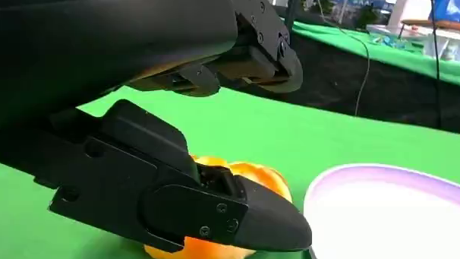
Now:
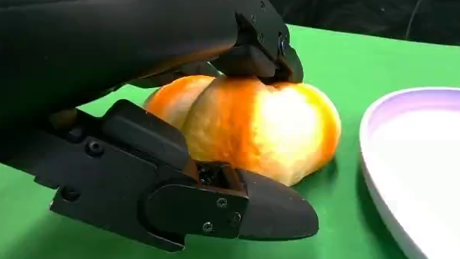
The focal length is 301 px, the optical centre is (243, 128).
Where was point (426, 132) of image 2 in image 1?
[362, 203]
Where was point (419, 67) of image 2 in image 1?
[362, 141]
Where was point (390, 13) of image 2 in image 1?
[342, 87]
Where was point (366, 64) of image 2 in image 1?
[318, 137]
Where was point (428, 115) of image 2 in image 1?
[364, 188]
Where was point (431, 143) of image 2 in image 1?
[365, 212]
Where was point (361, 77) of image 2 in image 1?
[313, 150]
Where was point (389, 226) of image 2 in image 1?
out of view
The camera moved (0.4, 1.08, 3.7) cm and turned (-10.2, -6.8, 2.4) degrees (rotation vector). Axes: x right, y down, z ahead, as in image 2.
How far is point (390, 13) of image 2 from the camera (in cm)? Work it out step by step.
Match in image 1: (342, 87)
Lens distortion: small
With the camera's turn undone = (342, 87) rotated by (10.2, 6.8, -2.4) degrees = (386, 21)
Parallax in y = 21 - 13 = 8 px, too small to triangulate
Depth ≈ 70.6 cm
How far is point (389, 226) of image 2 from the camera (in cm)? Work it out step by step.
Match in image 1: out of view, so can't triangulate
Depth ≈ 11.3 cm
